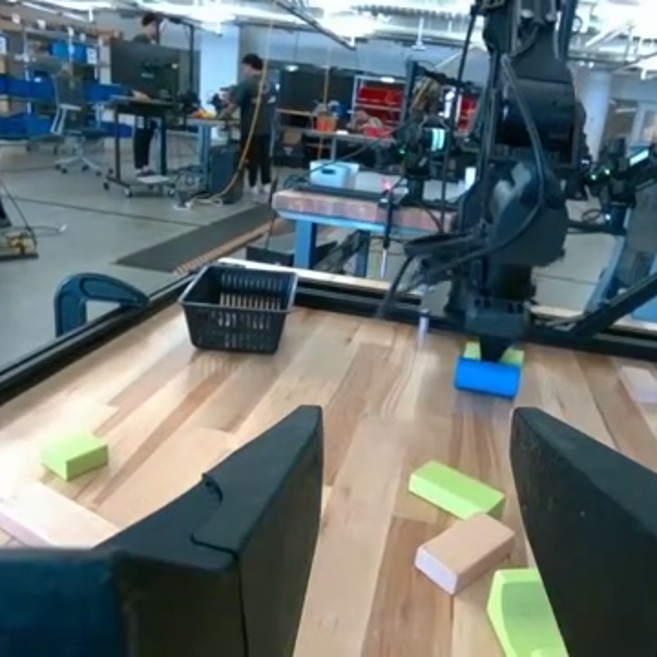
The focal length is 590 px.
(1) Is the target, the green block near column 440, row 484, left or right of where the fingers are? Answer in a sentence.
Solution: To center on the green block near column 440, row 484, the arm must translate right.
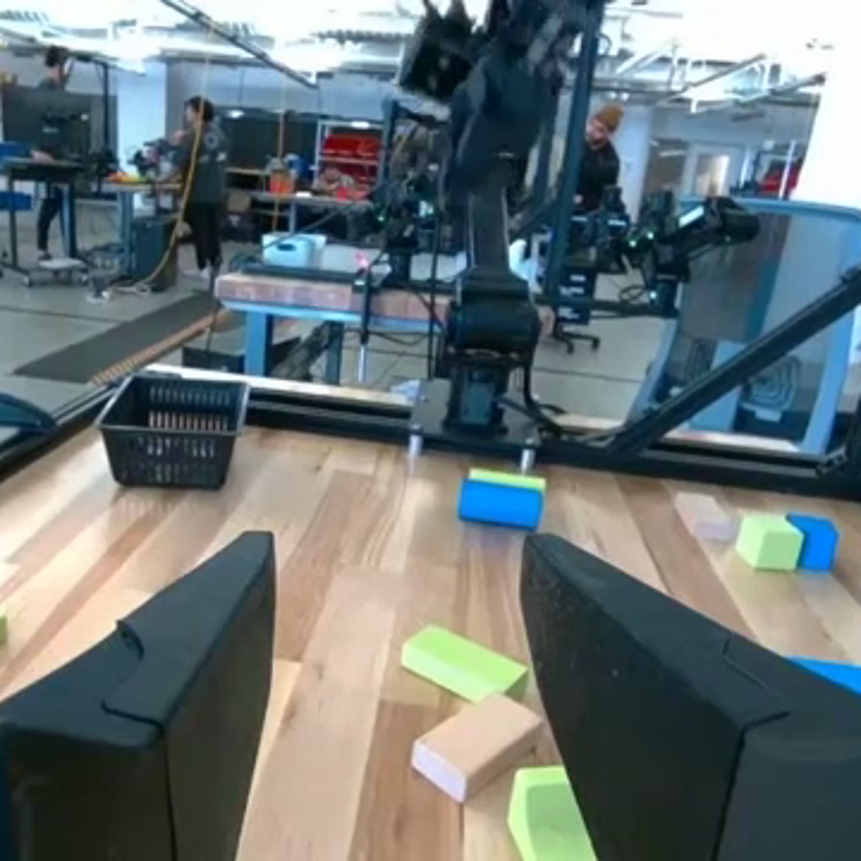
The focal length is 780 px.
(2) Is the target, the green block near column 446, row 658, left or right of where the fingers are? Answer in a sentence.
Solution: To center on the green block near column 446, row 658, the arm must translate right.
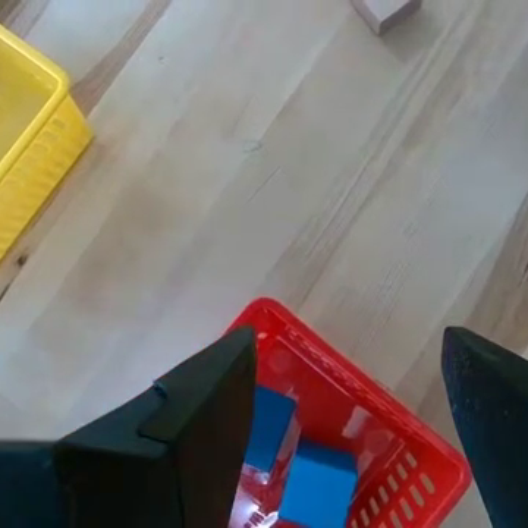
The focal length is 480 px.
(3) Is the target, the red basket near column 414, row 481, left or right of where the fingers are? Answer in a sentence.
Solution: To center on the red basket near column 414, row 481, the arm must translate right.
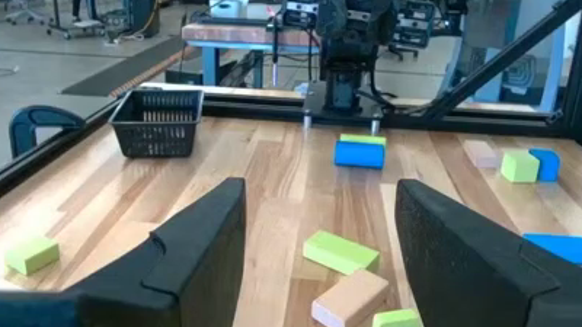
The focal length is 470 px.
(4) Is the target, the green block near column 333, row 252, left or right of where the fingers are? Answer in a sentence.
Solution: To center on the green block near column 333, row 252, the arm must translate right.
